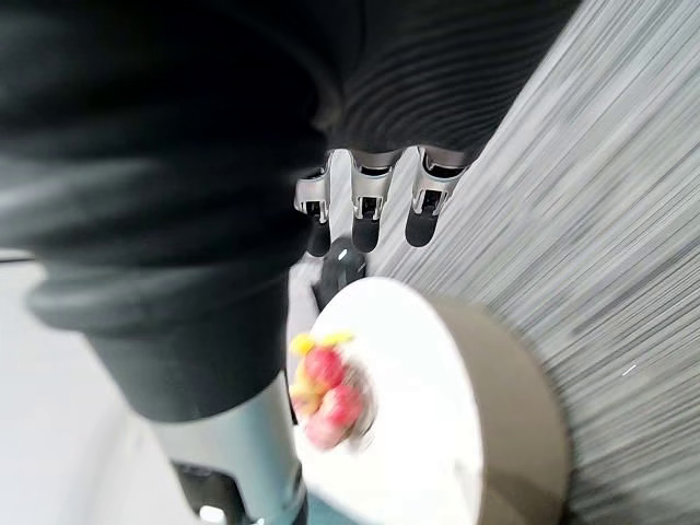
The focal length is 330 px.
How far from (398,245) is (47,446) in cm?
100.8

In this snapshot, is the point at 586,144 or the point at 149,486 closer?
the point at 586,144

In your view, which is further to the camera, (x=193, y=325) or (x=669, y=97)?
(x=669, y=97)

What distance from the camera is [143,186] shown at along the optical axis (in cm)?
4.6

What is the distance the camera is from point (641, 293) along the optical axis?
50.3 centimetres

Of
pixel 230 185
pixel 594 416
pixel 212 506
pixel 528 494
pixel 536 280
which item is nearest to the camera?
pixel 230 185

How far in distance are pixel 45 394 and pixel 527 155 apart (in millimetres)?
1231

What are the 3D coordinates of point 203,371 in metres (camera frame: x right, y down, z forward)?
(-0.025, 0.017, 0.060)

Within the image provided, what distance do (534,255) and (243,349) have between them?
2.386ft

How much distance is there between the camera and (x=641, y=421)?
18.78 inches

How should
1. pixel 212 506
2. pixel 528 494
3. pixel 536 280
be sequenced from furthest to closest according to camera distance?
pixel 536 280 → pixel 528 494 → pixel 212 506

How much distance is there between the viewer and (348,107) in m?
0.07

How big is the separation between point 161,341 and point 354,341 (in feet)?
2.14

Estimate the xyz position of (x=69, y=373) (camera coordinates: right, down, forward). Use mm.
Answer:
(-684, 245, 831)

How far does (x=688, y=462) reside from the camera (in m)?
0.42

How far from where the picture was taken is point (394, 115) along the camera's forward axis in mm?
73

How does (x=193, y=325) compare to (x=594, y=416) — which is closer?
(x=193, y=325)

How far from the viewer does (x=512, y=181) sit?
28.86 inches

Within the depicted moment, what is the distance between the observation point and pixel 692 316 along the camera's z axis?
1.463ft

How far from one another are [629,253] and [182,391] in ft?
2.23

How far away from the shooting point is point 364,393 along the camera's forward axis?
0.63 m

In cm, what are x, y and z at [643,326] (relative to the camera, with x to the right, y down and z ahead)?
(45.9, 7.5, 49.4)

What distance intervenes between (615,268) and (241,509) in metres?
0.66
